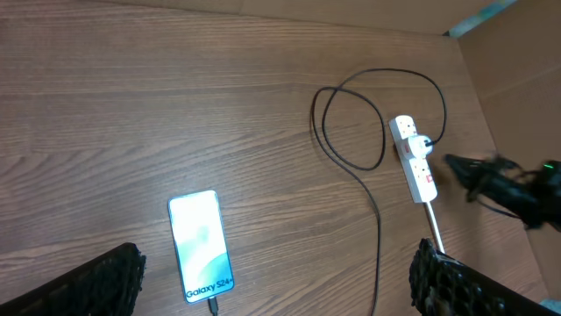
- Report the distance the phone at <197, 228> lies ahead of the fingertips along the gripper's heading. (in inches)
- About 11.0 in, forward only.
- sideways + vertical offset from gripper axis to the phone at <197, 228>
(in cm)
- Shift 13.1 cm to the left and 22.2 cm down.
